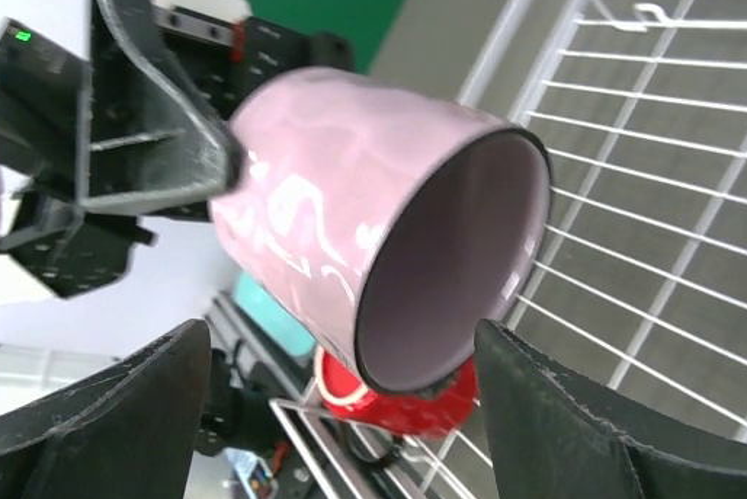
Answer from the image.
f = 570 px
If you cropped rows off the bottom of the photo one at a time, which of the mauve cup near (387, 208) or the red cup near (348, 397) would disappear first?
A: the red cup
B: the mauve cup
A
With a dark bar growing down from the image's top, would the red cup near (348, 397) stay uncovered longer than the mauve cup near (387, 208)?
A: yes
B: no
A
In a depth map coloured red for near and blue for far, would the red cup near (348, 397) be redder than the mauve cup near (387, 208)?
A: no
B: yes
A
